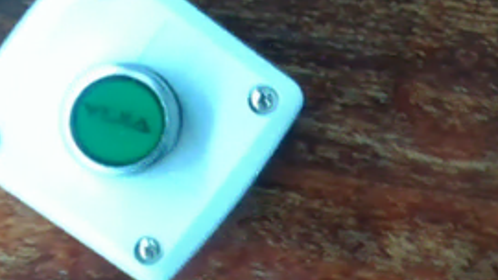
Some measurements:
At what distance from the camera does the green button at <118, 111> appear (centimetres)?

21.0 centimetres.

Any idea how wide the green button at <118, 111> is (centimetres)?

2.3 centimetres.

